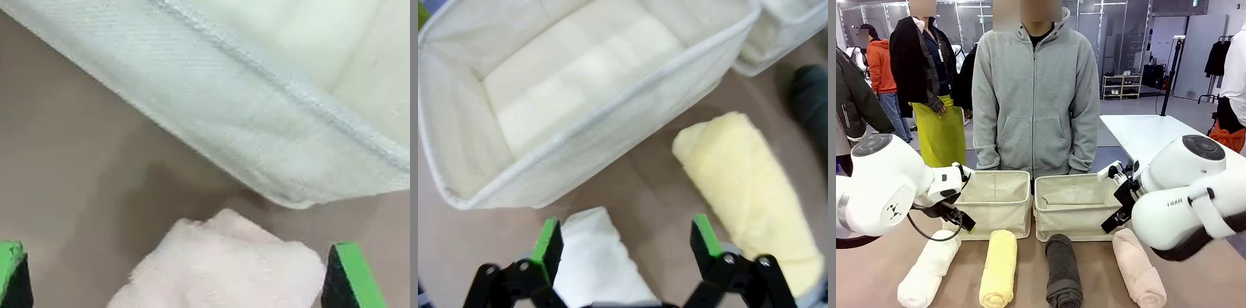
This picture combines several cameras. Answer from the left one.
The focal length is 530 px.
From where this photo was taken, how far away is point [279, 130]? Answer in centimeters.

Around 17.6 cm.

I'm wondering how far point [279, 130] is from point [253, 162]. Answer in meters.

About 0.049 m apart.

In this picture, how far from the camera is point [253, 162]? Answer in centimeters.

Somewhere near 22.3 cm.

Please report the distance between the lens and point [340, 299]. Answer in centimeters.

Roughly 12.3 cm.

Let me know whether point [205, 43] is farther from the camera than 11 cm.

yes

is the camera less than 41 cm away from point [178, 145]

yes

